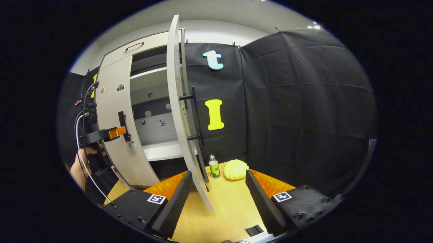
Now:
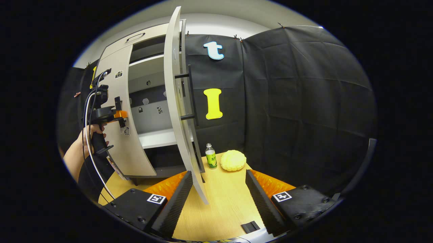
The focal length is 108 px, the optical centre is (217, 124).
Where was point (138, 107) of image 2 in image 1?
[141, 119]
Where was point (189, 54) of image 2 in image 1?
[189, 64]
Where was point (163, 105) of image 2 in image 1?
[166, 117]
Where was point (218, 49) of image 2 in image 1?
[218, 58]
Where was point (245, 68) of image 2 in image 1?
[245, 77]
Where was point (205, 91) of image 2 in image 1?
[206, 103]
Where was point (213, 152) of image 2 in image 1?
[216, 162]
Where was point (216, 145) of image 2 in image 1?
[219, 155]
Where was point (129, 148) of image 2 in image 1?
[135, 160]
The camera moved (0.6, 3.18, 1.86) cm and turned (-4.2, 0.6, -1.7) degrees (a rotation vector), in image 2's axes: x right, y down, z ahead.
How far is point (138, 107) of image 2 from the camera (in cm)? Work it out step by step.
Match in image 1: (141, 119)
Lens distortion: too large to triangulate
Depth ≈ 58.3 cm
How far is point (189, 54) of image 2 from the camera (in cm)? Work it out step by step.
Match in image 1: (189, 64)
Lens distortion: too large to triangulate
Depth ≈ 71.4 cm
